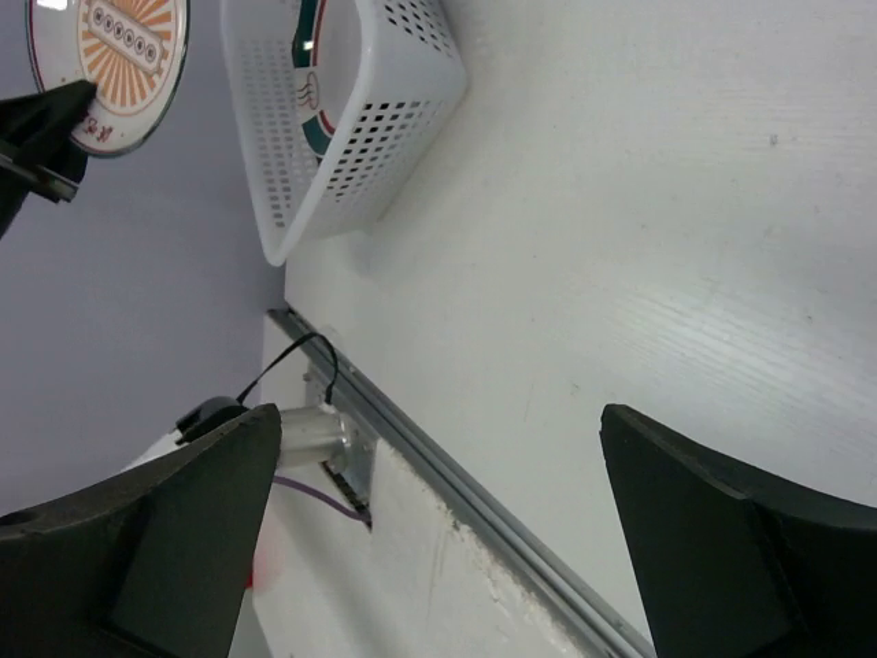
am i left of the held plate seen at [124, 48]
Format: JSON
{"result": false}
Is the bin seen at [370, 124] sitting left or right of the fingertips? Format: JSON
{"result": "left"}
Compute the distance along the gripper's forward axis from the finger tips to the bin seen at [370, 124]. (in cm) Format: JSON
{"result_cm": 26.8}
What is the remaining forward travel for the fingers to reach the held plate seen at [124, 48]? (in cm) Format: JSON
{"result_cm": 35.6}
